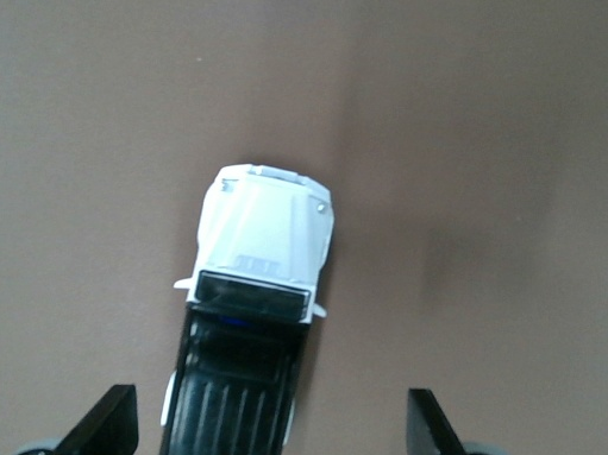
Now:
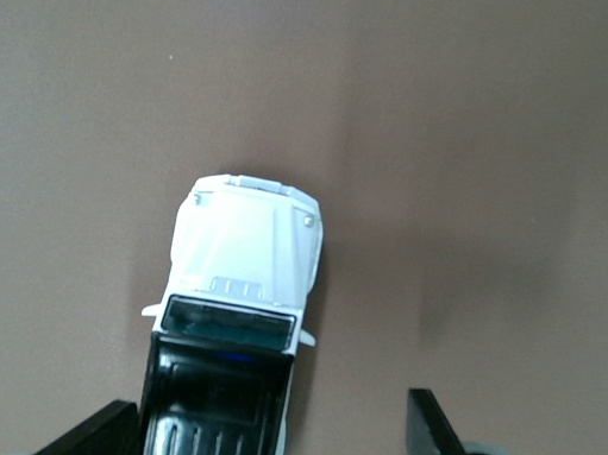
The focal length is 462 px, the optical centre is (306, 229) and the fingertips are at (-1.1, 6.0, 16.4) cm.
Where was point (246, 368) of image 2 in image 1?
[268, 334]
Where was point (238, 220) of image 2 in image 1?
[260, 206]
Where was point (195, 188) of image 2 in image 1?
[220, 176]
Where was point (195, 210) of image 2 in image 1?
[222, 196]
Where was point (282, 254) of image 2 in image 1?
[298, 237]
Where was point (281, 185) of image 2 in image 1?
[297, 175]
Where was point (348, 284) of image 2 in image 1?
[353, 265]
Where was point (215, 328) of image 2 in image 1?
[240, 300]
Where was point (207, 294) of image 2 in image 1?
[232, 270]
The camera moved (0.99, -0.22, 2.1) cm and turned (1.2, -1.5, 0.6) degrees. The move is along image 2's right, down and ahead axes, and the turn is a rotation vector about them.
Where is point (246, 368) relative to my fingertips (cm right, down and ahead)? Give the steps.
Match in image 1: (268, 334)
Lens distortion: small
With the camera's turn undone = (268, 334) rotated by (-1.2, 1.5, -0.6) degrees = (281, 344)
Parallax in x = 281 − 246 = 35 px
Pixels from centre = 281 − 306 = -25 px
Depth = (focal length × move right − pixels from centre × move ahead) / parallax = (462 × 0.99 − (-25) × 2.1) / 35 = (457.38 − (-52.5)) / 35 = 509.88 / 35 = 14.6 cm
Right of the camera = (x − centre x) × depth / focal length = (246 − 306) × 14.6 / 462 = -1.9 cm
Down from the camera = (y − centre y) × depth / focal length = (368 − 229) × 14.6 / 462 = 4.4 cm
Offset = (right, down, depth) − fingertips = (-1.9, 4.4, 14.6) − (-1.1, 6.0, 16.4) = (-0.8, -1.6, -1.8) cm
Between the fingers? maybe
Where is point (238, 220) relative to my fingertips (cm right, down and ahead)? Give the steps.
Match in image 1: (260, 206)
Lens distortion: small
With the camera's turn undone = (260, 206) rotated by (-1.2, 1.5, -0.6) degrees = (272, 216)
Parallax in x = 272 − 238 = 34 px
Pixels from centre = 272 − 306 = -34 px
Depth = (focal length × move right − pixels from centre × move ahead) / parallax = (462 × 0.99 − (-34) × 2.1) / 34 = (457.38 − (-71.4)) / 34 = 528.78 / 34 = 15.6 cm
Right of the camera = (x − centre x) × depth / focal length = (238 − 306) × 15.6 / 462 = -2.3 cm
Down from the camera = (y − centre y) × depth / focal length = (220 − 229) × 15.6 / 462 = -0.3 cm
Offset = (right, down, depth) − fingertips = (-2.3, -0.3, 15.6) − (-1.1, 6.0, 16.4) = (-1.2, -6.3, -0.8) cm
Between the fingers? no
